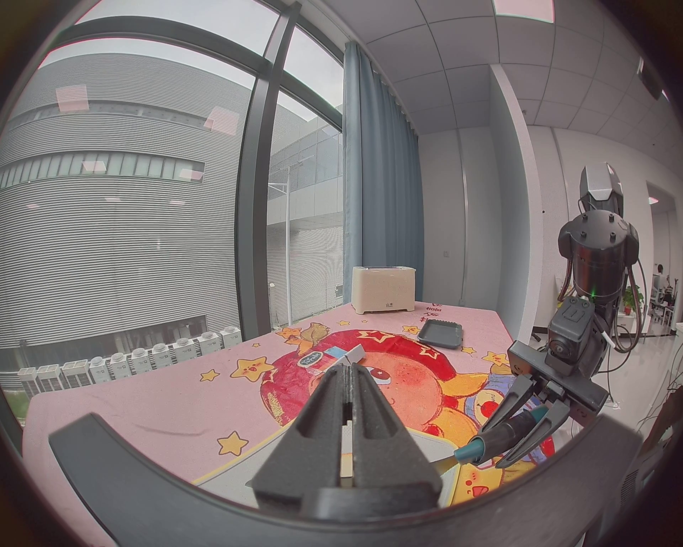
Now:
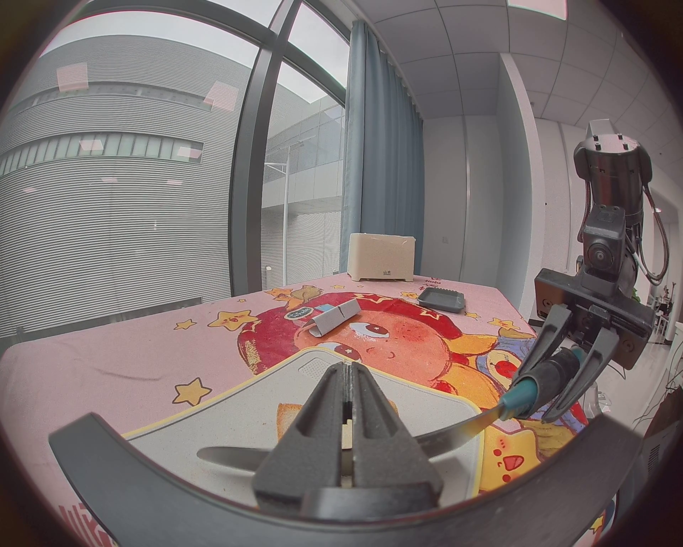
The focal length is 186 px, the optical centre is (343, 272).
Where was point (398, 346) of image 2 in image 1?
[398, 392]
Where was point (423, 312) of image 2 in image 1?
[422, 351]
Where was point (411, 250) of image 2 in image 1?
[411, 280]
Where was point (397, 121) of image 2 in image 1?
[393, 141]
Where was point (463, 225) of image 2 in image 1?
[463, 238]
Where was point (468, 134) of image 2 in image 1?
[463, 147]
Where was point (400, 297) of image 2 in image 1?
[401, 333]
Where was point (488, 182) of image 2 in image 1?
[485, 194]
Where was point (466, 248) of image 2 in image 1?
[467, 261]
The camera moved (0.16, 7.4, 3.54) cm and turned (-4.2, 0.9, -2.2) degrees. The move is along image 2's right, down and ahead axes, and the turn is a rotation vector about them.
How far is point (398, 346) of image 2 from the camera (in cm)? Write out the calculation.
In image 1: (398, 392)
Lens distortion: too large to triangulate
Estimated depth ≈ 23.6 cm
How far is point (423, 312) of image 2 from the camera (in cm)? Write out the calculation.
In image 1: (422, 351)
Lens distortion: too large to triangulate
Estimated depth ≈ 35.8 cm
